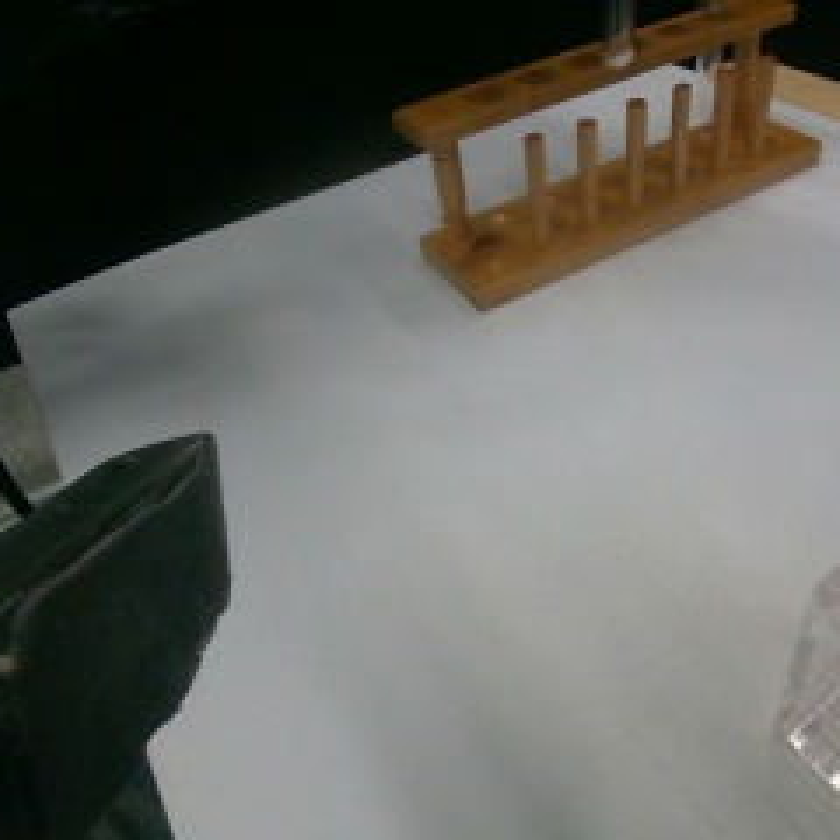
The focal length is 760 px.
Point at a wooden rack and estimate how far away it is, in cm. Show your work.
Position in the image: (505, 250)
Opposite edges: (582, 51), (645, 240)
Apparent size = √((645 - 582)² + (240 - 51)²) = 199 px
Actual size ≈ 10.1 cm
Distance = focal length · actual size / apparent size = 760 · 10.1 / 199 = 38.6 cm
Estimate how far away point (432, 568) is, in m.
0.273
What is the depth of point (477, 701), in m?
0.235
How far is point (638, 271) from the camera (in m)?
0.398
